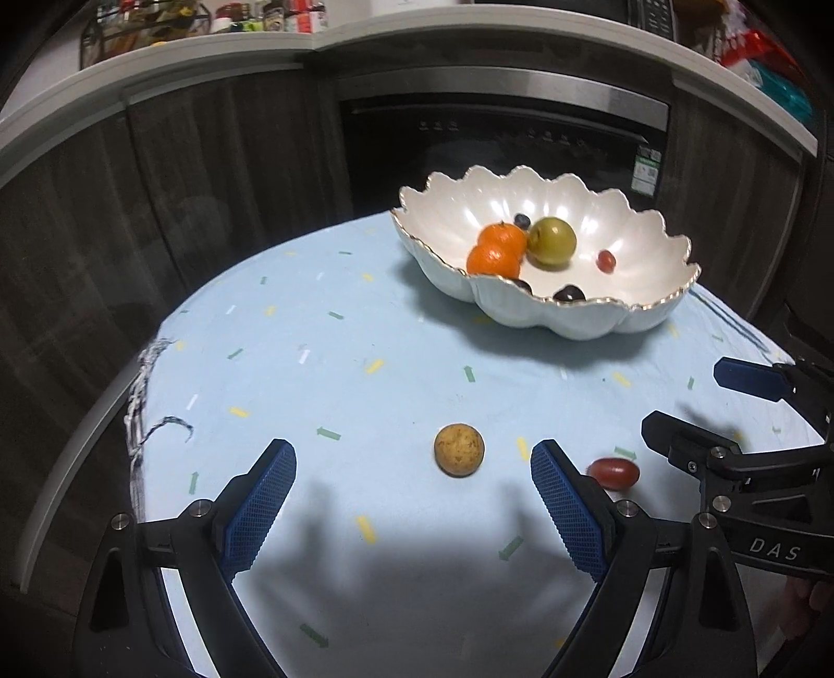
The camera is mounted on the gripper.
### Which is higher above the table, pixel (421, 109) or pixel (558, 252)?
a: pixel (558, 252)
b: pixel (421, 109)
b

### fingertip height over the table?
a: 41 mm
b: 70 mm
a

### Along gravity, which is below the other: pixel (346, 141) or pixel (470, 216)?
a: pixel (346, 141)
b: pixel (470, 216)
b

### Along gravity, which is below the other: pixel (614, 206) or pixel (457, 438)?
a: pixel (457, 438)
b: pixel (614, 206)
a

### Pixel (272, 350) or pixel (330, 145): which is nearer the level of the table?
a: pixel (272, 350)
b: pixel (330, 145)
a

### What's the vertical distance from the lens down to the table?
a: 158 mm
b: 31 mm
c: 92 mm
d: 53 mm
a

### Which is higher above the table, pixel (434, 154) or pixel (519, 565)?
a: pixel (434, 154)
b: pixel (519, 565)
a

